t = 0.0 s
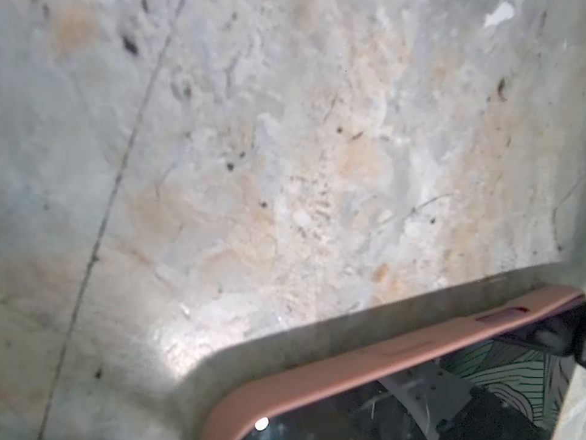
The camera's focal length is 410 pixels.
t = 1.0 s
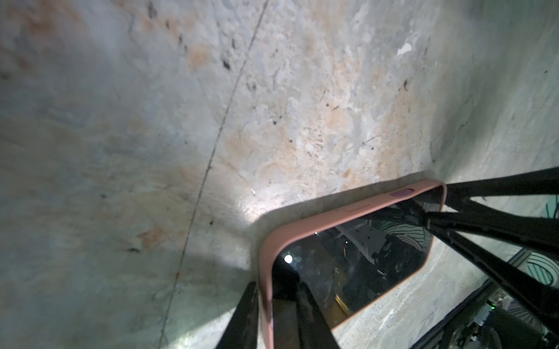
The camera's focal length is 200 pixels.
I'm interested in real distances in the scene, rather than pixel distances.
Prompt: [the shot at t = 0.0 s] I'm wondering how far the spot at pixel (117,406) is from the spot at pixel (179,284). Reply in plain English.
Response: Looks like 2.6 cm.

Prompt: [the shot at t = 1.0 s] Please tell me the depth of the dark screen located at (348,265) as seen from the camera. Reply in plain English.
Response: Its depth is about 10.9 cm.

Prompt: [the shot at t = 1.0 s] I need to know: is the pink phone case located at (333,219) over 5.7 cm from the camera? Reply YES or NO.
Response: YES

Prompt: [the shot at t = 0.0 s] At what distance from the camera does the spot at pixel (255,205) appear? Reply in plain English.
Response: Its depth is about 8.6 cm.

